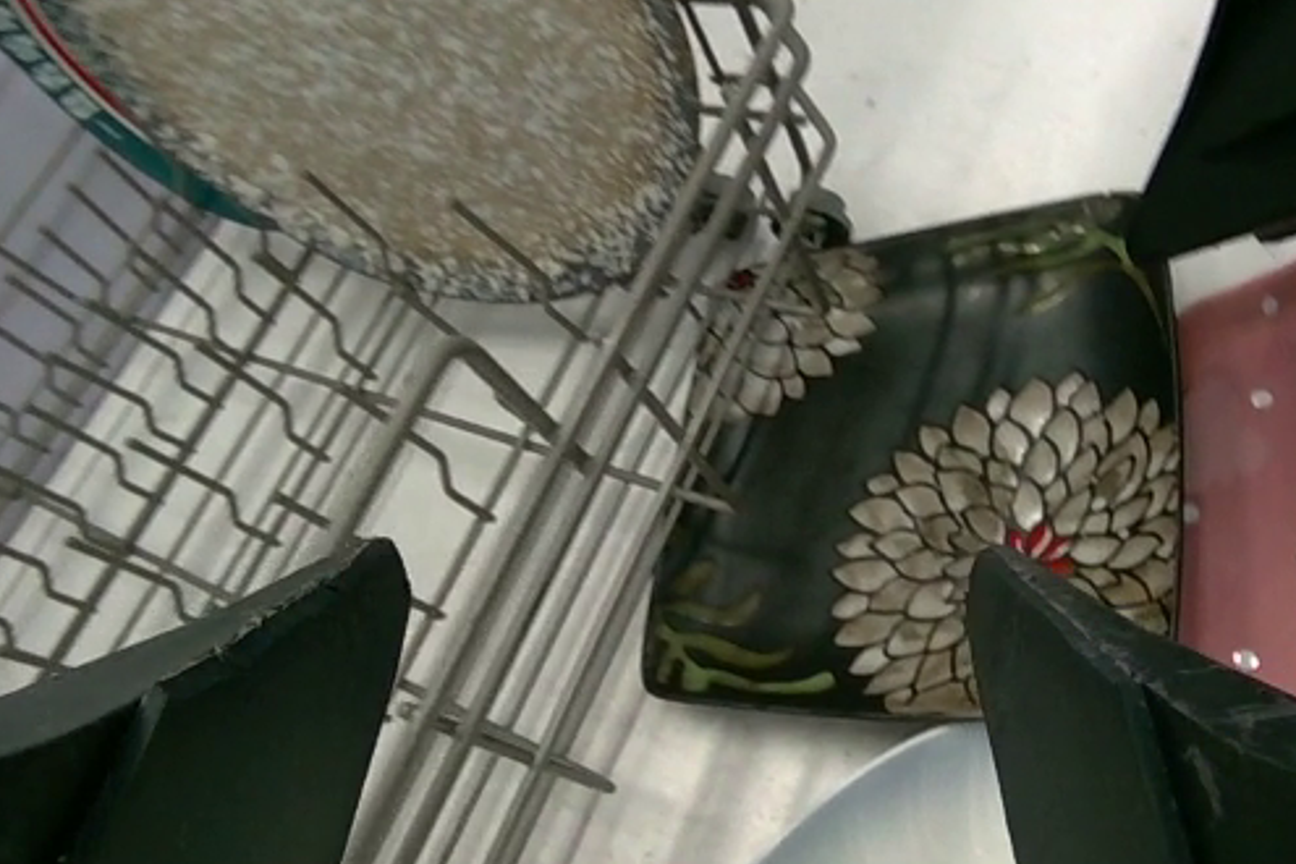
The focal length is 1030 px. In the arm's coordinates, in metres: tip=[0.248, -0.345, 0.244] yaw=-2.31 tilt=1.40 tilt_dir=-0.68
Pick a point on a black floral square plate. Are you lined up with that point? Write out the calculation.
Black floral square plate: pixel (1001, 496)
Where the gripper would land if lowered straight down: (932, 815)
Error right in the picture ≈ 0.035 m
Error up in the picture ≈ 0.105 m
Picture right, in the arm's axes = (cos(yaw), sin(yaw)) = (cos(-2.31), sin(-2.31)) = (-0.674, -0.739)
Picture up, in the arm's axes = (-sin(yaw), cos(yaw)) = (0.739, -0.674)
Move = error right × picture right + error up × picture up = 0.035 × (-0.674, -0.739) + 0.105 × (0.739, -0.674) = (0.054, -0.097) m
Goal = tip + move = (0.248, -0.345) + (0.054, -0.097) = (0.302, -0.442) m
Length of the move = √(0.054² + (-0.097)²) = 0.111 m
Lined up (within 0.02 m)? 0.111 ≥ 0.02, so no
